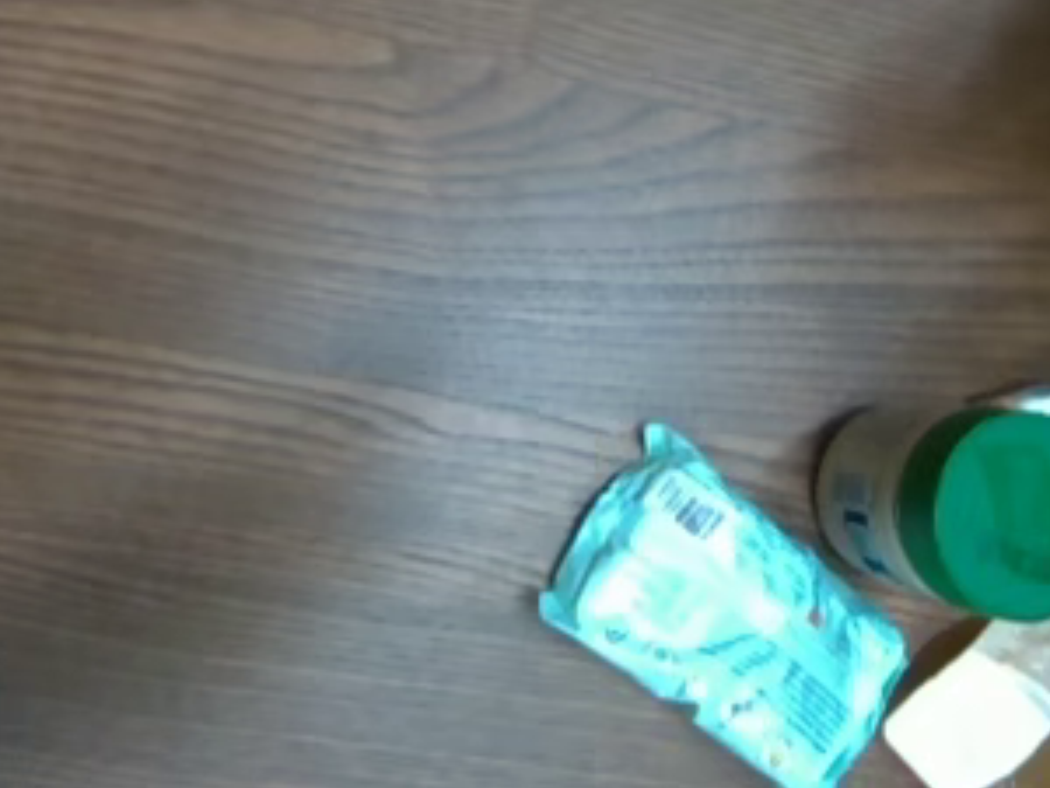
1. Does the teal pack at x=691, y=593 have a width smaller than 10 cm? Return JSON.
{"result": true}
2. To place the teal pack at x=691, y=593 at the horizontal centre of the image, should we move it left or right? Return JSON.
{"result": "left"}
